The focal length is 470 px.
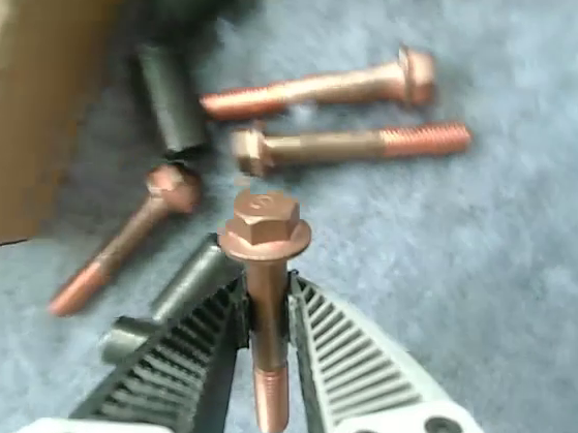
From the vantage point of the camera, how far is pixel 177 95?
15.3 centimetres

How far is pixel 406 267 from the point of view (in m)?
0.16

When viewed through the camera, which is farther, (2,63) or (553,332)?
(553,332)

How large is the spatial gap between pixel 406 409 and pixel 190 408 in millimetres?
37

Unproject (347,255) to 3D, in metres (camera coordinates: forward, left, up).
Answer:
(0.161, -0.020, -0.014)

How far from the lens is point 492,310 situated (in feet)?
0.51

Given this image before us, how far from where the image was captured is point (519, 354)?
0.15 metres

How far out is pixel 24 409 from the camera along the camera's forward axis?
0.18m

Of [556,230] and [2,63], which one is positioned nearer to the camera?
[2,63]

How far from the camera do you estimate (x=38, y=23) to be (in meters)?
0.13

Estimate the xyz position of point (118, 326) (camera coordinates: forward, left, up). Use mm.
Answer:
(163, 60, -38)

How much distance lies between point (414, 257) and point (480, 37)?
0.07 metres

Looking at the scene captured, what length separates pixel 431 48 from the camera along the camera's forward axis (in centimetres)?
15.1

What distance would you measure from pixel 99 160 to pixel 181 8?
2.47 inches

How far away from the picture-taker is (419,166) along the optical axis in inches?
6.10

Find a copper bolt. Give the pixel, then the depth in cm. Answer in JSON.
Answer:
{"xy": [265, 230], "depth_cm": 10.2}

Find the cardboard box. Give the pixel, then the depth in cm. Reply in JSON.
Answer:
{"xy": [14, 105], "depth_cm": 13.3}

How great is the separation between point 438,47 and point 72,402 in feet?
0.61
